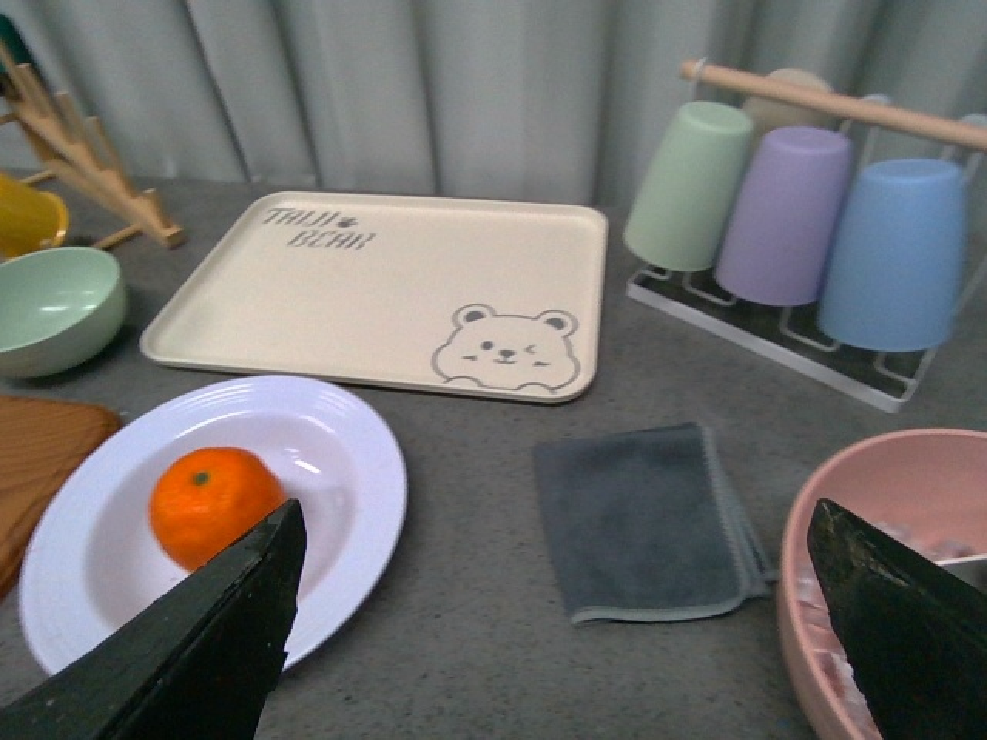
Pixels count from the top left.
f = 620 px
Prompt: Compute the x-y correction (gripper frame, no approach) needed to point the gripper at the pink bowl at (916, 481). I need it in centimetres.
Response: Right: 21.2 centimetres, down: 13.6 centimetres.

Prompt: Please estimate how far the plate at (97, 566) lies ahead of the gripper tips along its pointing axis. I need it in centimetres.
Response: 17.4 centimetres.

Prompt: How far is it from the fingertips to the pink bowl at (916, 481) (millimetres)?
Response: 305 millimetres.

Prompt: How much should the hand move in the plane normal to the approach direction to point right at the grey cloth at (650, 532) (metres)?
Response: Right: 0.086 metres, down: 0.198 metres.

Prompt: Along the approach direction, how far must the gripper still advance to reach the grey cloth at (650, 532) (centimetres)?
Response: 19.9 centimetres.

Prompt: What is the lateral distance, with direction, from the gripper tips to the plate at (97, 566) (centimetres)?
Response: Left: 23.9 centimetres.

